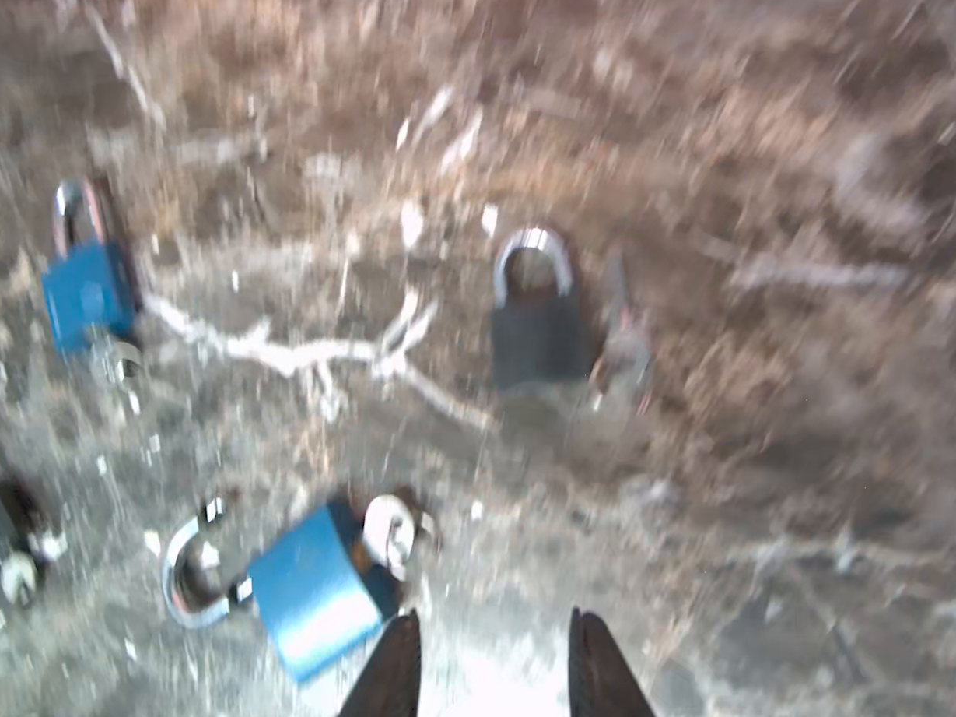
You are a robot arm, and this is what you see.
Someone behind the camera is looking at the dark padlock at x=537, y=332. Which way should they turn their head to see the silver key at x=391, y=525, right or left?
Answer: left
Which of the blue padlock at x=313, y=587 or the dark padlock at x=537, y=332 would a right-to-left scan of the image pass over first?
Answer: the dark padlock
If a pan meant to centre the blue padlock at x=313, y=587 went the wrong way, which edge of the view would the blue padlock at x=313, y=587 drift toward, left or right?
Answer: left
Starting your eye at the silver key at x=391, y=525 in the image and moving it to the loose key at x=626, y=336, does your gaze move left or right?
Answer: right
